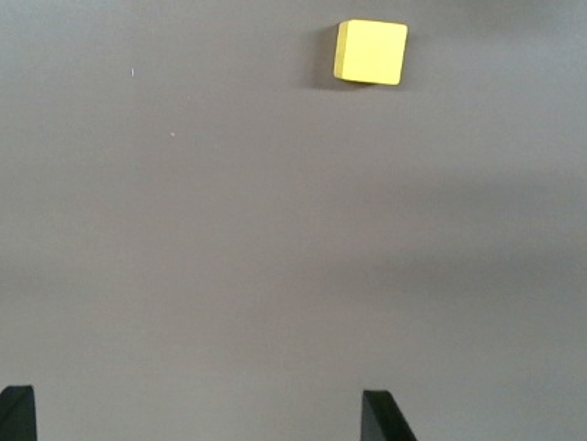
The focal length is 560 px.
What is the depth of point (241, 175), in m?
0.543
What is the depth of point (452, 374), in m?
0.597
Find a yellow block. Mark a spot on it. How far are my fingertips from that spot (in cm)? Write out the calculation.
Where the fingertips would meet: at (203, 404), depth: about 16.4 cm
Yellow block: at (369, 48), depth: about 46.0 cm
Ahead = object depth - fingertip depth = 46.0 - 16.4 = 29.6 cm
Right of the fingertips: about 11.8 cm
Down from the fingertips: about -18.7 cm
Distance = sqrt(ahead^2 + right^2 + down^2) = sqrt(29.6^2 + 11.8^2 + (-18.7)^2) = 36.9 cm
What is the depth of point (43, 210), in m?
0.552
